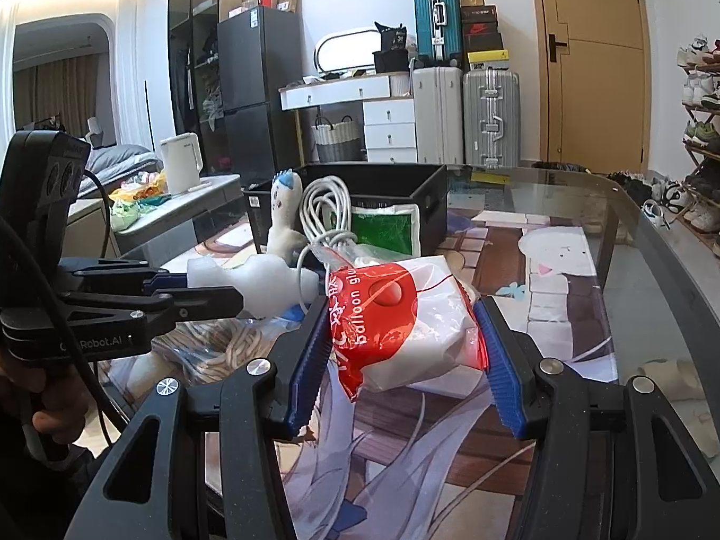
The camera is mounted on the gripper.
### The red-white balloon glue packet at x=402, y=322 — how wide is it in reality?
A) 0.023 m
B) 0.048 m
B) 0.048 m

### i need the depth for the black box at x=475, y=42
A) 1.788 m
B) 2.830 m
A) 1.788 m

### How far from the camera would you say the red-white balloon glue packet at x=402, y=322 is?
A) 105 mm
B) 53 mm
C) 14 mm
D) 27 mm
A) 105 mm

